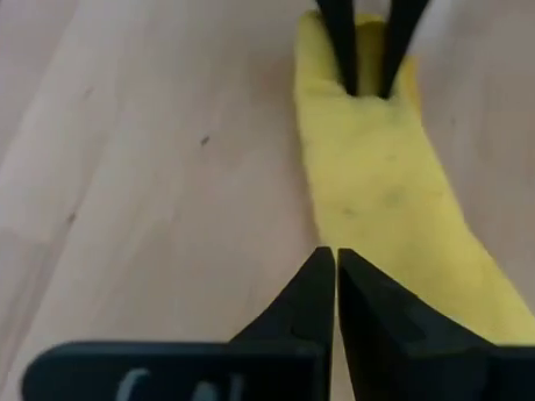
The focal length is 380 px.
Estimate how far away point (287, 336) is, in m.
0.06
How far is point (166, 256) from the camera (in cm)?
18.4
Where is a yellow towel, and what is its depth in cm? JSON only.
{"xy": [387, 214], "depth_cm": 17.1}
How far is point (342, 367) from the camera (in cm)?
17.5
